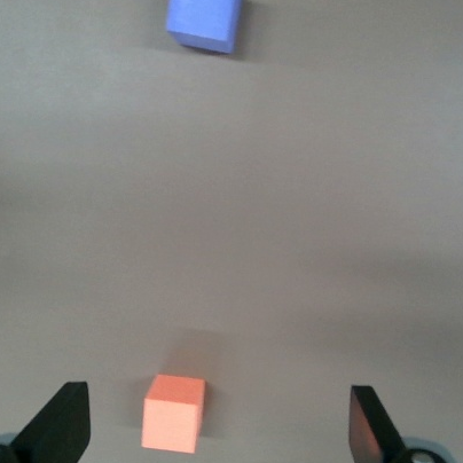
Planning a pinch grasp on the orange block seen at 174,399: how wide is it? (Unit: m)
0.067 m.
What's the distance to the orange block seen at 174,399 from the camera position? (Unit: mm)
509 mm.
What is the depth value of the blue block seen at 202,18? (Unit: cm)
42.0 cm.
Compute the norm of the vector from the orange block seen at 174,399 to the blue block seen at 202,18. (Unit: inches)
16.0 in.
